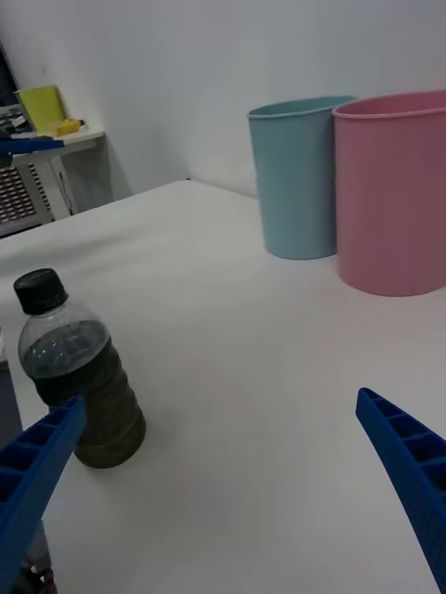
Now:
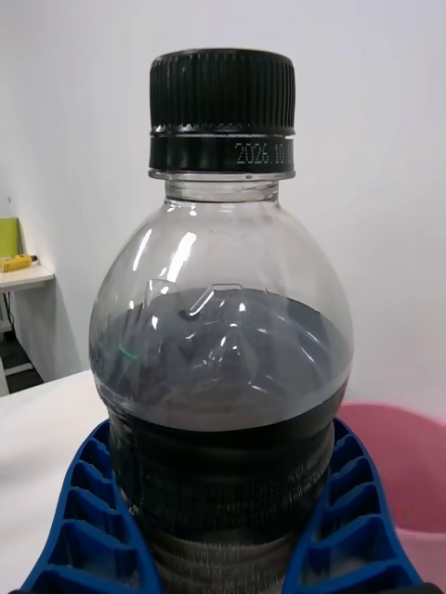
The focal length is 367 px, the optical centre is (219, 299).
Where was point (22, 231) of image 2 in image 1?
[64, 99]
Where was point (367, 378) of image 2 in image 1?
[398, 86]
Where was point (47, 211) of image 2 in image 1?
[87, 60]
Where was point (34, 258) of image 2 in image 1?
[82, 122]
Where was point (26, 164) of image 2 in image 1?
[54, 13]
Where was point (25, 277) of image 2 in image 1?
[78, 137]
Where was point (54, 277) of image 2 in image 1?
[104, 134]
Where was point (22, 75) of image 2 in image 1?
out of view
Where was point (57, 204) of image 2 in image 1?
[95, 47]
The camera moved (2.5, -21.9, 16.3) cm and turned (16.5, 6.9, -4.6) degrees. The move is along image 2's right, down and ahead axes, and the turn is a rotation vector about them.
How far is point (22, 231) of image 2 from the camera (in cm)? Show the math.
Match in image 1: (64, 99)
Lens distortion: too large to triangulate
Estimated depth ≈ 197.3 cm
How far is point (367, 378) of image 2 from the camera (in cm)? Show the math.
Match in image 1: (398, 86)
Lens distortion: too large to triangulate
Estimated depth ≈ 44.2 cm
